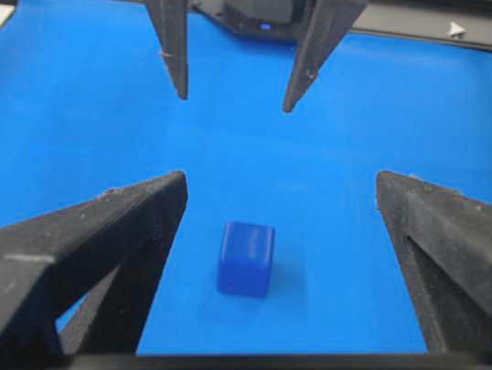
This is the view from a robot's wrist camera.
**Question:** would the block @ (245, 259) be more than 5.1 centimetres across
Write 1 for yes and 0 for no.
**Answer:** 0

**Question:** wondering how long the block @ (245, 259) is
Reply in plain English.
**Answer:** The span of the block @ (245, 259) along its longest direction is 5.4 centimetres.

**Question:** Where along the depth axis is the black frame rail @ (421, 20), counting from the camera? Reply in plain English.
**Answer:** In this image, the depth of the black frame rail @ (421, 20) is roughly 82.4 centimetres.

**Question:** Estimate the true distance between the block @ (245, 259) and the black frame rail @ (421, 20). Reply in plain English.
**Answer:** The 3D distance between the block @ (245, 259) and the black frame rail @ (421, 20) comes to 52.6 centimetres.

